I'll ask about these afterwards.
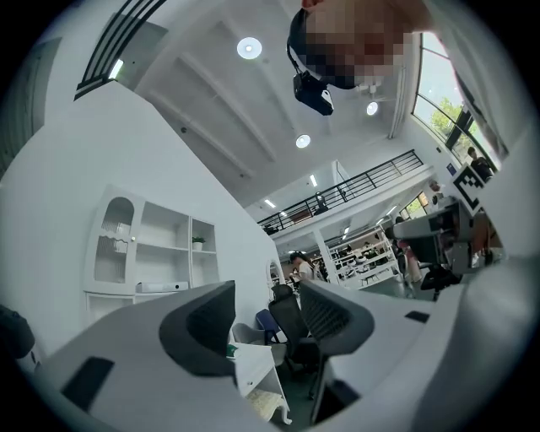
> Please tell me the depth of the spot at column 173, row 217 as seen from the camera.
Approx. 1.03 m.
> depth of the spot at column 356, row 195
Approx. 4.37 m.
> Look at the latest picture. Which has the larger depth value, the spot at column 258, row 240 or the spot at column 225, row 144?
The spot at column 225, row 144.
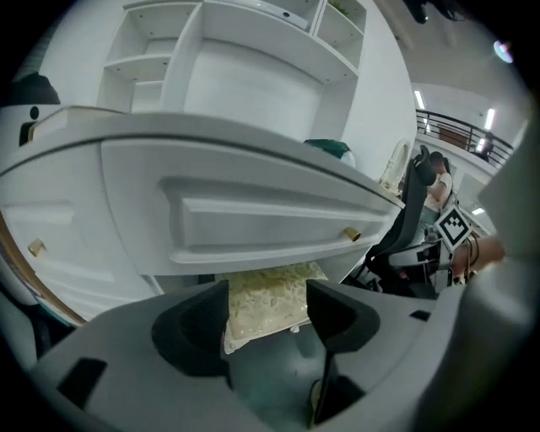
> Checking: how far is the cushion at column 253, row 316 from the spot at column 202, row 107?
Approx. 0.81 m.
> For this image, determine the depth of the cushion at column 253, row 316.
Approx. 0.24 m.
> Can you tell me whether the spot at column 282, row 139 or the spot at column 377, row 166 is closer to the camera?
The spot at column 282, row 139.
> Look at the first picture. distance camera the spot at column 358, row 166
Approx. 4.79 m.
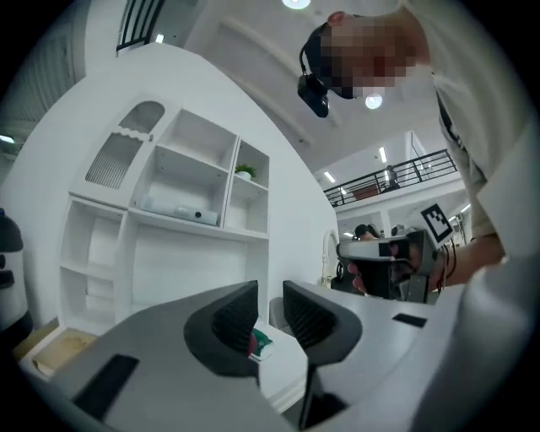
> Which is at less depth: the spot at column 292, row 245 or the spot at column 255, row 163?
The spot at column 255, row 163.
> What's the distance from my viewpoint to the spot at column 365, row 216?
Approx. 3.69 m.
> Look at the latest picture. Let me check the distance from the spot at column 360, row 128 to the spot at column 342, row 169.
Approx. 1.84 m.
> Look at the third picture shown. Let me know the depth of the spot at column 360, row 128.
Approx. 3.66 m.
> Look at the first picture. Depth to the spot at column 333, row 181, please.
Approx. 6.04 m.
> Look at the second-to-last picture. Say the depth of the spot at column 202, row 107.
Approx. 0.44 m.
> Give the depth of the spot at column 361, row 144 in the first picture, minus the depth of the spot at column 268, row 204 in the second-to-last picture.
4.67 m.
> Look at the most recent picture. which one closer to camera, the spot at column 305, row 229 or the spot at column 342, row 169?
The spot at column 305, row 229.
